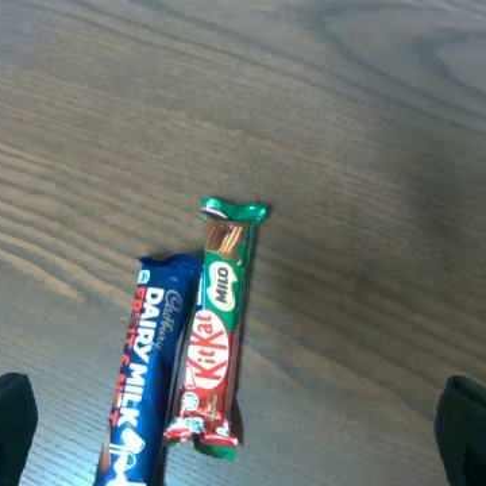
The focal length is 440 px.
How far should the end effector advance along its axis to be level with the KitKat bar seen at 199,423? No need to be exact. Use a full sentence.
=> The KitKat bar seen at 199,423 lies ahead of the gripper tips, along the gripper axis, by 92 millimeters.
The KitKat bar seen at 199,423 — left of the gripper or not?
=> yes
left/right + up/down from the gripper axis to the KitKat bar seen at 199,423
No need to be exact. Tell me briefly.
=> Go 16 millimeters to the left and 111 millimeters down.
